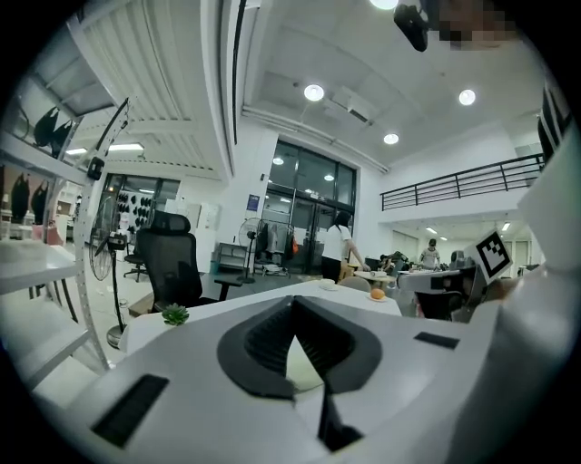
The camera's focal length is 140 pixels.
Where along the depth axis is the spot at (308, 202), counting from the camera?
=> 4.45 meters
How far off is the spot at (372, 161) from whoever took this picture?
=> 4.62 meters
Roughly how far is the spot at (390, 130) from the spot at (372, 161) in the actual scene?
=> 1.50 meters
Measure how far the spot at (276, 229) and the spot at (308, 202) are from each other.
=> 1.48 meters
What's the distance to the spot at (300, 205) from the camera position?
=> 4.35 meters
Can you estimate how far the spot at (391, 128) is from the spot at (273, 140)?
=> 3.80 meters
What's the range from the camera to the spot at (276, 229)?
=> 3.82 meters
